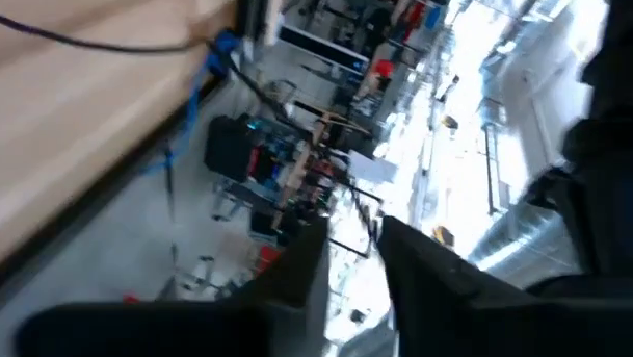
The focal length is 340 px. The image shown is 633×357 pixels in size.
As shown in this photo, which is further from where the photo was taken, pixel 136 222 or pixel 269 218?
pixel 269 218

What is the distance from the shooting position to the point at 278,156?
3.230 m

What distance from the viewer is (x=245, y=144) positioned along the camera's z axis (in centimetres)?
265.7

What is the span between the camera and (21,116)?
22.2 cm

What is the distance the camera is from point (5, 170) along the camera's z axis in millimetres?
229

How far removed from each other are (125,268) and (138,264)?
17.9 cm

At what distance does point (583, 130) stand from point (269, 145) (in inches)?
119.96

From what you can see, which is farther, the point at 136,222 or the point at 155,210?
the point at 155,210

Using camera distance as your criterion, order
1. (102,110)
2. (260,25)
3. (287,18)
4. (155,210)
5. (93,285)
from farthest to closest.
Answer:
(287,18) > (155,210) > (93,285) > (260,25) > (102,110)

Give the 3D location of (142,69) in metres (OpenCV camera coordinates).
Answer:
(-0.166, -0.105, 0.320)

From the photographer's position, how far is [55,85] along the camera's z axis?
23.7cm

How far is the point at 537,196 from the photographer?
0.737ft

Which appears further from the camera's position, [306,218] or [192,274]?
[192,274]

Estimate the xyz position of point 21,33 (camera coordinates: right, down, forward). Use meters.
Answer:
(-0.177, -0.086, 0.200)

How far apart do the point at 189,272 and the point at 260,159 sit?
1.672 m

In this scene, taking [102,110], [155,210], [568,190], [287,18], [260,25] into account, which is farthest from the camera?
[287,18]

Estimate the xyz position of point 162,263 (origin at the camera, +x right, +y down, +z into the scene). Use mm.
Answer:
(-1336, 740, 2930)

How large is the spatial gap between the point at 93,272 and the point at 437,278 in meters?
2.352

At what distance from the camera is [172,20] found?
32.9 centimetres

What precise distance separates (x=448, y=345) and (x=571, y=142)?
0.605 feet

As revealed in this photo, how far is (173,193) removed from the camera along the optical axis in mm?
2504

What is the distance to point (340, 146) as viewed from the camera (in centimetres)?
386.8

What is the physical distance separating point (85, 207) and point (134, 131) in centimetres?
8.9
